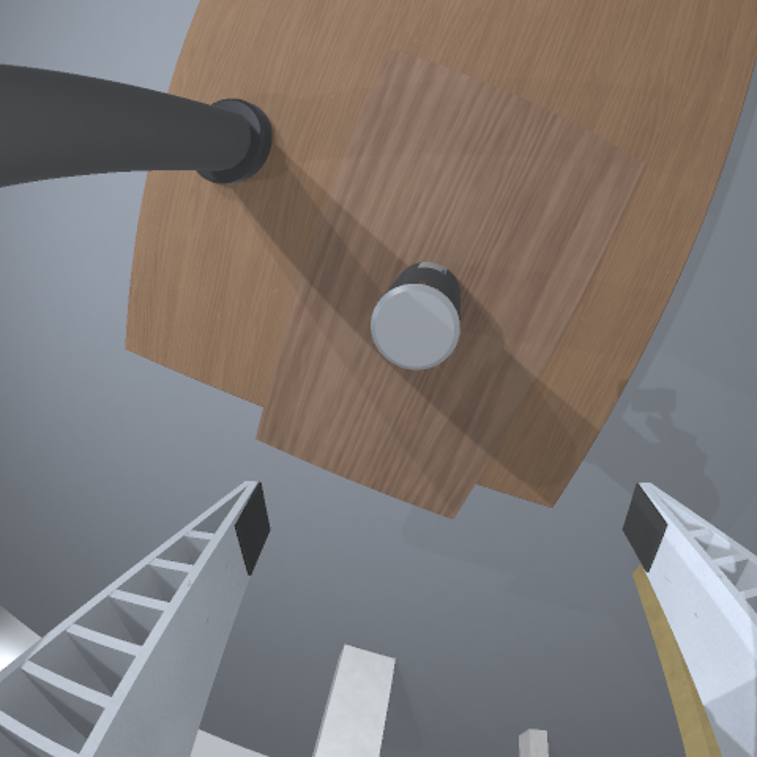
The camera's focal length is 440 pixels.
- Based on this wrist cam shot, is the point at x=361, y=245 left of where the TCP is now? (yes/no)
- Yes.
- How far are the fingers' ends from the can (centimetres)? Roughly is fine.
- The gap is 22cm.
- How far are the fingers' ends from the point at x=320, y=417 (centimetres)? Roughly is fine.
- 41cm from the fingertips.
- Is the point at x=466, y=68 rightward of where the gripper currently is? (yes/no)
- Yes.
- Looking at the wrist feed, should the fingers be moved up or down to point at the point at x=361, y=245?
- Up, in its own frame.
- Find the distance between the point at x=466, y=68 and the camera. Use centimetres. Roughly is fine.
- Somewhere near 34cm.
